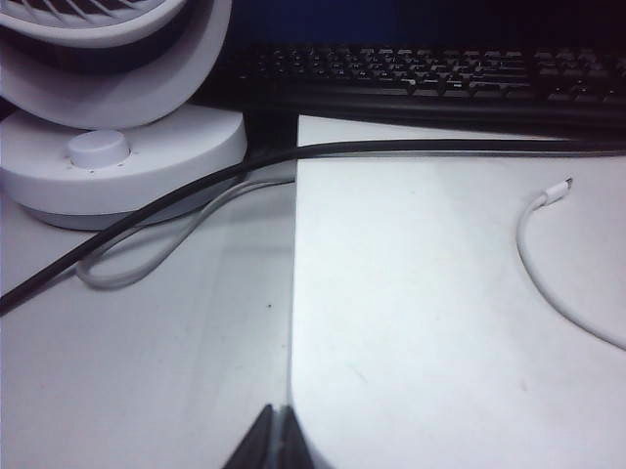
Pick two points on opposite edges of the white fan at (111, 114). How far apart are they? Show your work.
Physical span ≈ 18.7 cm
Edge pixels: (12, 114), (241, 114)
Apparent span = 241 - 12 = 229 px
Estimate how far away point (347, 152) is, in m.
0.319
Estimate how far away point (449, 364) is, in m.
0.178
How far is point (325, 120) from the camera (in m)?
0.362
